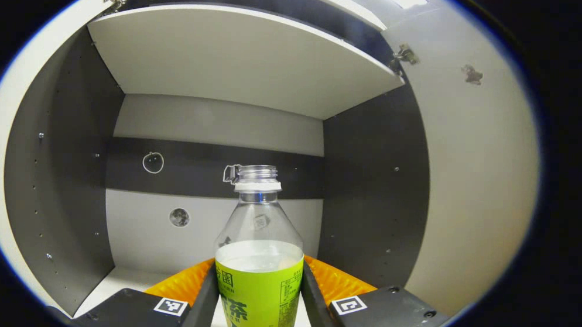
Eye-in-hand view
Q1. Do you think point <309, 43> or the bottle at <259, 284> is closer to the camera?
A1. The bottle at <259, 284>.

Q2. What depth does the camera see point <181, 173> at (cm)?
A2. 30.8 cm.

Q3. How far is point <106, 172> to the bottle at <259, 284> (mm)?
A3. 370 mm.

